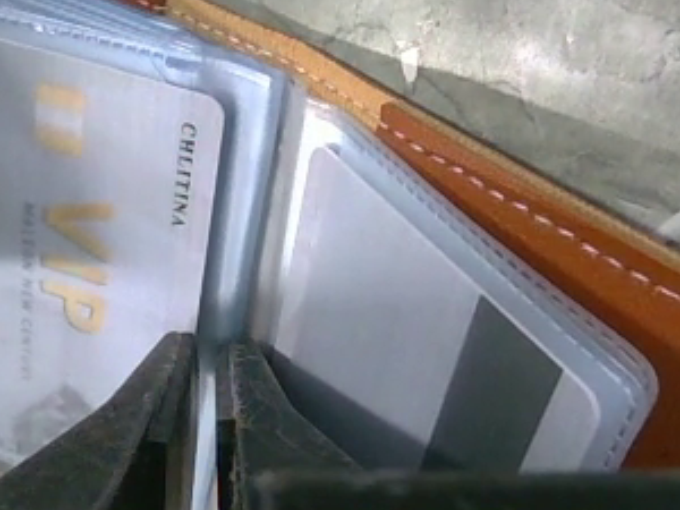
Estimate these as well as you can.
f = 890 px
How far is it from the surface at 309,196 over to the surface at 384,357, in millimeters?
~25 mm
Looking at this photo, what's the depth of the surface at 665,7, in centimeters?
Depth: 9.8 cm.
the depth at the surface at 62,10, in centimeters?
That's 13.5 cm.
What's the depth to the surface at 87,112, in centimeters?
Looks like 13.3 cm.
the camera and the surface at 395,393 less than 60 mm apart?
no
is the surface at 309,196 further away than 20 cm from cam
no
